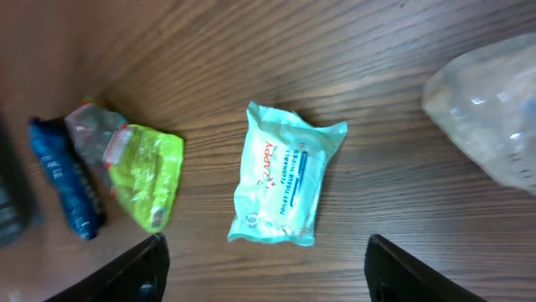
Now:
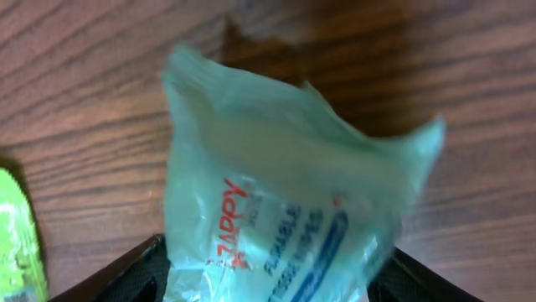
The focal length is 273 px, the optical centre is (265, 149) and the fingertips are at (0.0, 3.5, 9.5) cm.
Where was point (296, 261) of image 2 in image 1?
[291, 171]
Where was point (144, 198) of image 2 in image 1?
[235, 161]
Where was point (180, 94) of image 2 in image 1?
[251, 115]
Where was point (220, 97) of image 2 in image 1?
[263, 116]
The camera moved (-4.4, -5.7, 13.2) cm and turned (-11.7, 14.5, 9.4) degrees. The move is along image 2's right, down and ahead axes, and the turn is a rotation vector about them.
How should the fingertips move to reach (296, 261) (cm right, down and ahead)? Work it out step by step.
Same point in image 1: (291, 171)
Lens distortion: small
Corrected for the turn = (291, 171) rotated by (11.7, -14.5, -9.4) degrees = (220, 116)
Parallax in y = 116 − 261 = -145 px
Pixels from centre = 116 − 149 = -33 px
Depth = (focal length × move down − pixels from centre × move ahead) / parallax = (273 × (-5.7) − (-33) × 13.2) / (-145) = (-1556.1 − (-435.6)) / (-145) = -1120.5 / (-145) = 7.7 cm
Right of the camera = (x − centre x) × depth / focal length = (296 − 265) × 7.7 / 273 = 0.9 cm
Down from the camera = (y − centre y) × depth / focal length = (261 − 149) × 7.7 / 273 = 3.2 cm
Offset = (right, down, depth) − fingertips = (0.9, 3.2, 7.7) − (0.0, 3.5, 9.5) = (0.9, -0.3, -1.8) cm
If I closed now, would that point be between the fingertips? maybe
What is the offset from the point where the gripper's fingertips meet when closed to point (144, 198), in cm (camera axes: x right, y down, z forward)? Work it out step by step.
Same point in image 1: (235, 161)
Lens distortion: small
Corrected for the turn = (235, 161) rotated by (11.7, -14.5, -9.4) degrees = (159, 115)
Parallax in y = 115 − 198 = -83 px
Pixels from centre = 115 − 149 = -34 px
Depth = (focal length × move down − pixels from centre × move ahead) / parallax = (273 × (-5.7) − (-34) × 13.2) / (-83) = (-1556.1 − (-448.8)) / (-83) = -1107.3 / (-83) = 13.3 cm
Right of the camera = (x − centre x) × depth / focal length = (144 − 265) × 13.3 / 273 = -5.9 cm
Down from the camera = (y − centre y) × depth / focal length = (198 − 149) × 13.3 / 273 = 2.4 cm
Offset = (right, down, depth) − fingertips = (-5.9, 2.4, 13.3) − (0.0, 3.5, 9.5) = (-5.9, -1.1, 3.8) cm
If I closed now, would that point be between the fingertips? no
